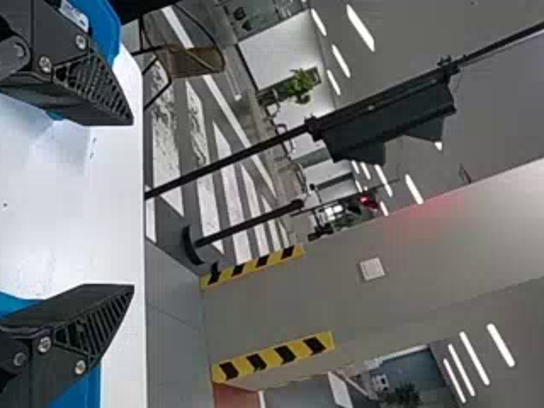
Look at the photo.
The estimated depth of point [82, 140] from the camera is 1.9 feet.
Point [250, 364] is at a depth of 7.5 feet.
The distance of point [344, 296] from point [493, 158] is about 8.6 feet.
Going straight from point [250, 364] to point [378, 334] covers 2.6 feet.
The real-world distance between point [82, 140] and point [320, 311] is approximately 6.5 feet.
